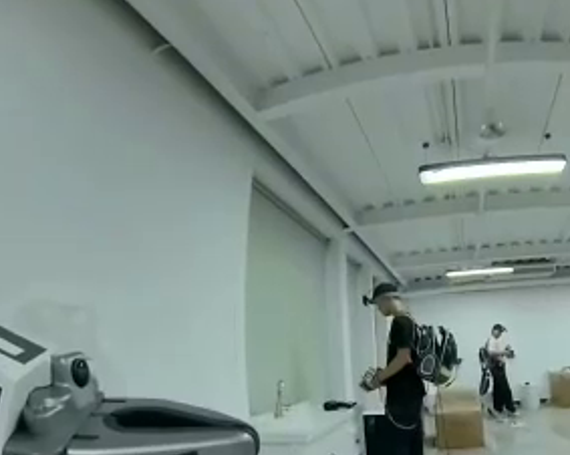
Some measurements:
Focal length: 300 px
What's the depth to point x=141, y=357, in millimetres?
about 1362 mm

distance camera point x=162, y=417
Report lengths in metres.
about 0.180 m

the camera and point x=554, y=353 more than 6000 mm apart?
no

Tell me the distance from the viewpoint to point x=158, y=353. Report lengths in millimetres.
about 1441 mm

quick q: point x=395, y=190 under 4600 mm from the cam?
yes

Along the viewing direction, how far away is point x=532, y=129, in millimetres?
about 2069 mm

